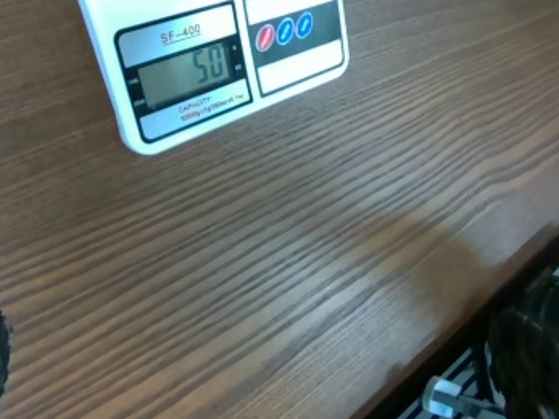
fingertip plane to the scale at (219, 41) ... 8 inches
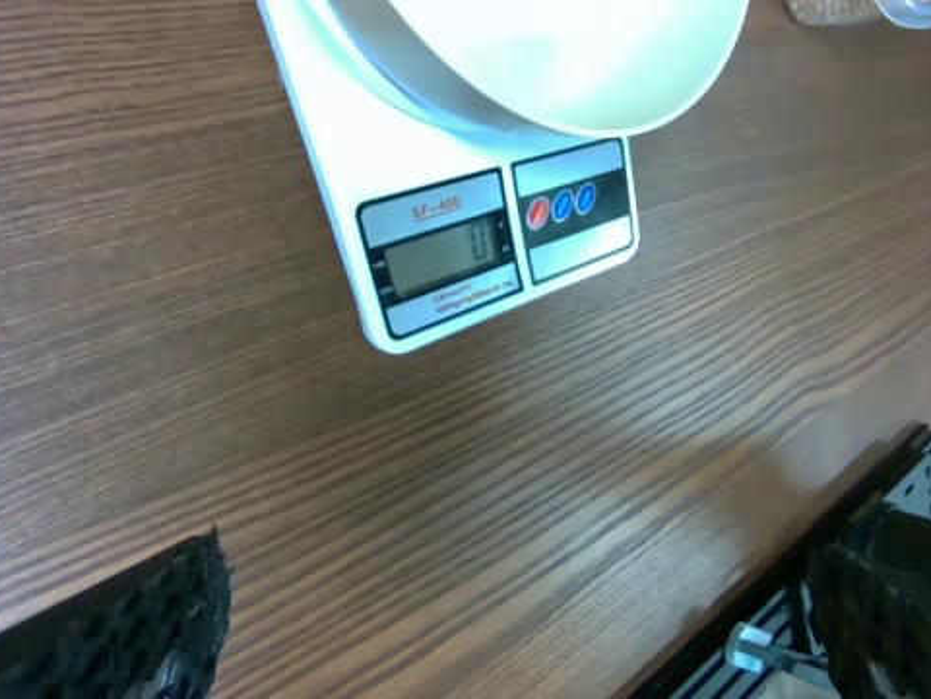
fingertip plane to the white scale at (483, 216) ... 8 inches
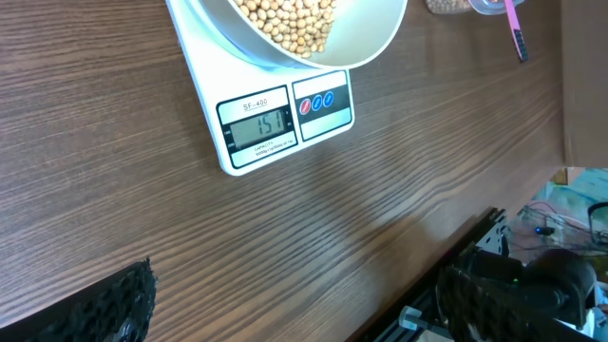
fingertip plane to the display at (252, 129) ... 7 inches
